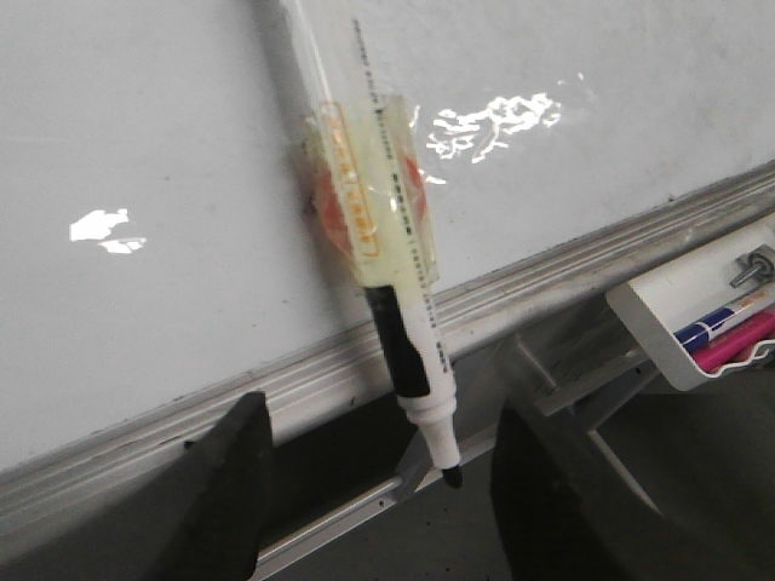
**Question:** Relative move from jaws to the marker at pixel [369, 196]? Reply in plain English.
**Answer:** To bring the fingertips to the marker at pixel [369, 196], the gripper must move 0.3 centimeters left, 4.1 centimeters up and 2.9 centimeters forward.

